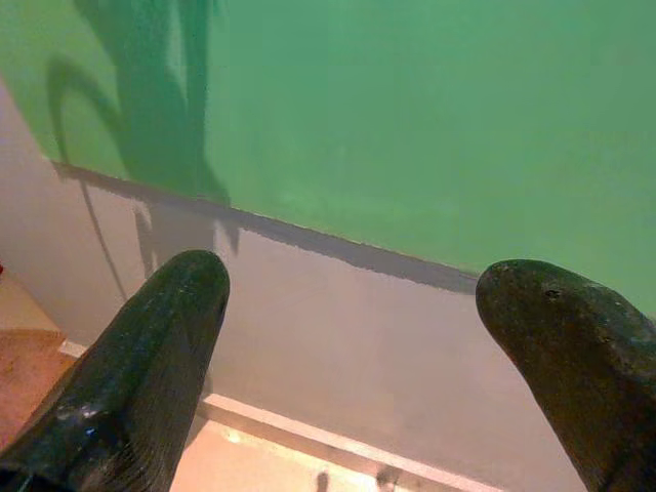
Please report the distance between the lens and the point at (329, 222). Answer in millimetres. 316 mm
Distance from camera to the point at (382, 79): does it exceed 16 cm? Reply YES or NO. YES
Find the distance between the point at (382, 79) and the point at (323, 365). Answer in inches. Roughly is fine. 15 in
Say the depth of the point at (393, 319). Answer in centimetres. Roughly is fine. 39 cm
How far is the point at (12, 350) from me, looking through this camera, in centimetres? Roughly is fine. 86 cm
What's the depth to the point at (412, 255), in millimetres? 312 mm
